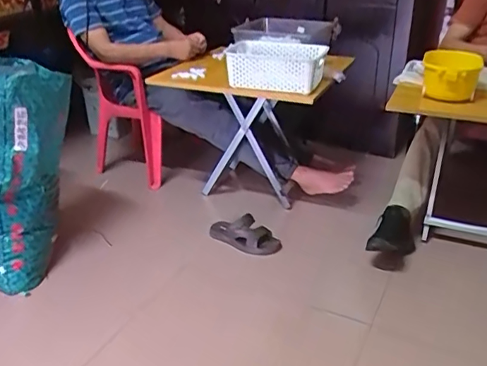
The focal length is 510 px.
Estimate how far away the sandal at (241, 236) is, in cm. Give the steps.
Edge pixels: (217, 221), (279, 250)
Physical span ≈ 23.3 cm
Span in pixels = √((279 - 217)² + (250 - 221)²) = 68 px
Depth = focal length · physical span / span in pixels = 510 · 23.3 / 68 = 174.8 cm
